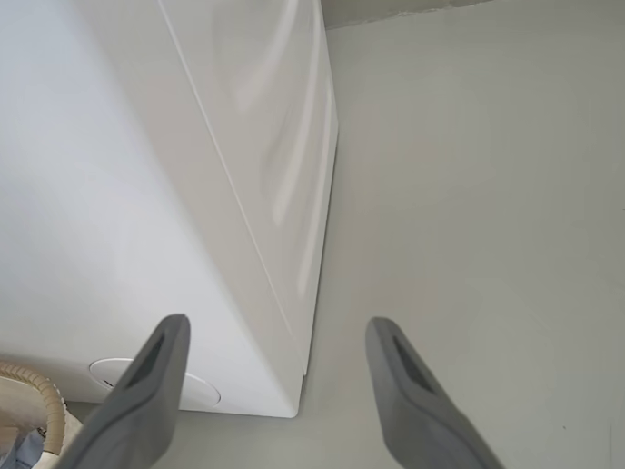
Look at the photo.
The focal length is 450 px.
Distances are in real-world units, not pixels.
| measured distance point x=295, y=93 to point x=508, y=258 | 253 mm |
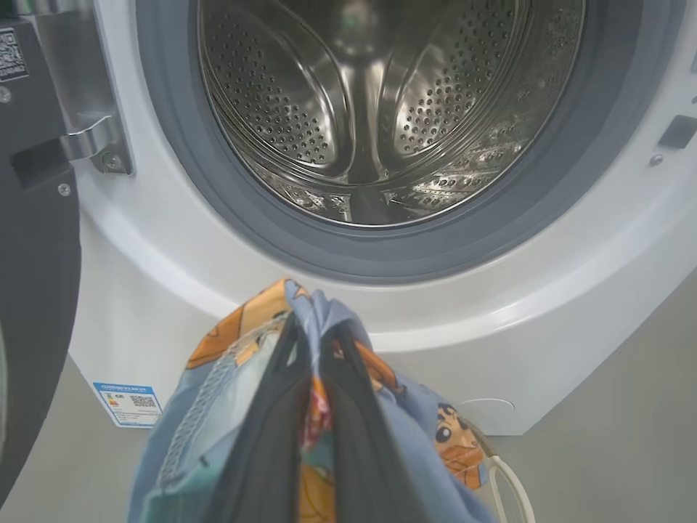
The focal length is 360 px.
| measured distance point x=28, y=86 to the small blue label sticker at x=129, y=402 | 362 mm |
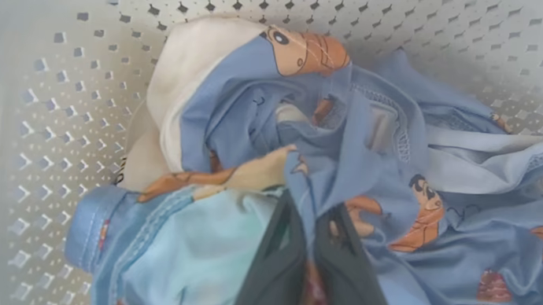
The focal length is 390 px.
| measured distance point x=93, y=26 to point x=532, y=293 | 223 mm |
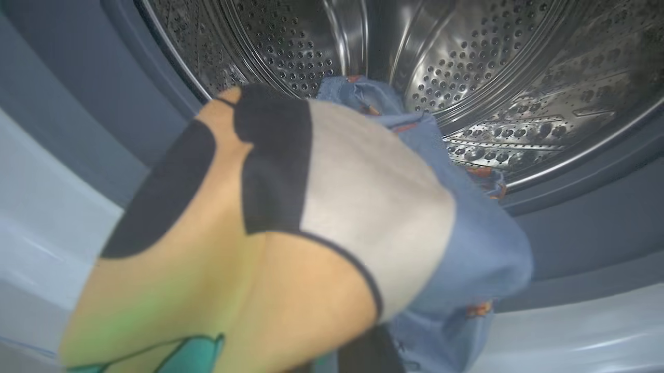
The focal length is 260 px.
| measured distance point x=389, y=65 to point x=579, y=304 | 310 mm |
